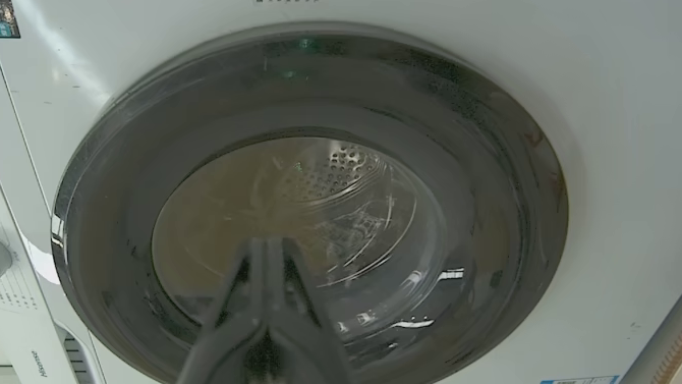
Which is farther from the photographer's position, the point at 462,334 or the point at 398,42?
the point at 462,334

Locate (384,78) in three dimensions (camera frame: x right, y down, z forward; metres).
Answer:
(0.029, -0.083, 0.385)

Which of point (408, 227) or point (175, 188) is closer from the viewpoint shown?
point (175, 188)

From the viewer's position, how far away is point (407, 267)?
0.610 meters

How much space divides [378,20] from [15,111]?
0.309 m

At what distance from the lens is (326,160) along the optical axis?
1.701 feet

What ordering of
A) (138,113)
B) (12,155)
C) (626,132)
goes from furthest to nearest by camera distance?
(626,132) → (12,155) → (138,113)

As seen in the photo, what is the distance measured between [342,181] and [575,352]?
400 millimetres

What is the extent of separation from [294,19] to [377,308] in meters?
0.379

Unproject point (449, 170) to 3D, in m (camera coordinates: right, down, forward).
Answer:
(0.091, -0.019, 0.460)

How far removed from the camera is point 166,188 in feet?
1.413

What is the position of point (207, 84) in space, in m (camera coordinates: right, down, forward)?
(-0.097, -0.078, 0.356)

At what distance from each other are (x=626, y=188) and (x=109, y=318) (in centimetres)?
54.0

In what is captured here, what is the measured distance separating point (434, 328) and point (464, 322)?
0.035 meters

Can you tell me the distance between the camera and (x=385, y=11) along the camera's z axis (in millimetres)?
391

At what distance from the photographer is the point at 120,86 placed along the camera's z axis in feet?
1.281

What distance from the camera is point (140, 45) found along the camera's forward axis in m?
0.375

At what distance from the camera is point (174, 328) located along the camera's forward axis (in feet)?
1.798

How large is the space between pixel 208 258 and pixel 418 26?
1.051 ft

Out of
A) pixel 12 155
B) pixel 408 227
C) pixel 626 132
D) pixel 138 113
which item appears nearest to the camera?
pixel 138 113

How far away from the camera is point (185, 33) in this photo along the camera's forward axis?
375mm

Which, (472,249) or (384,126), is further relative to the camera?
(472,249)

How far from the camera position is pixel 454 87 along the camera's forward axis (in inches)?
15.55
